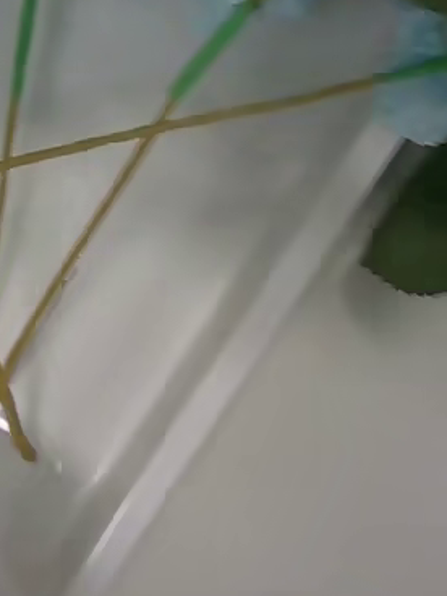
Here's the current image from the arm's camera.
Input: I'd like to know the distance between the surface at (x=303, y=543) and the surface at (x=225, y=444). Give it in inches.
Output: They're about 2.2 inches apart.
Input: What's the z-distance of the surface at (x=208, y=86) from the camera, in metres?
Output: Estimated at 0.234 metres.
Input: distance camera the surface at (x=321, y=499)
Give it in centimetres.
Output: About 27.4 centimetres from the camera.
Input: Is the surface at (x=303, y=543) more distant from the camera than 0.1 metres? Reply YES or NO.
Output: YES
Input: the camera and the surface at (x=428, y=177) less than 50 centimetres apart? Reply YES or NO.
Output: YES
